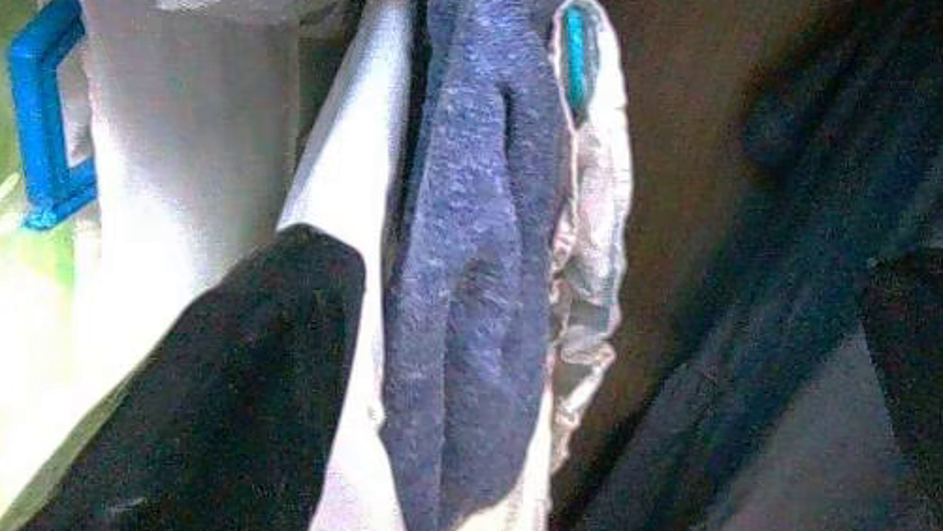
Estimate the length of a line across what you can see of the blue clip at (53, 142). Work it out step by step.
True span ≈ 5.1 cm
Edges: (42, 6), (60, 223)
Span in pixels = sqrt((60 - 42)^2 + (223 - 6)^2) = 218 px
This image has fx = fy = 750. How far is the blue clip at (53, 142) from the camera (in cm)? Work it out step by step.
Distance = focal length * true span / span in pixels = 750 * 5.1 / 218 = 17.5 cm
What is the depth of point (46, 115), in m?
0.169
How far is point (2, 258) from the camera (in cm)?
23.7
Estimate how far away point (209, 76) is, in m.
0.223
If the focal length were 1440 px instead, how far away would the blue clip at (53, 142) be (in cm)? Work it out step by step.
Distance = focal length * true span / span in pixels = 1440 * 5.1 / 218 = 33.7 cm
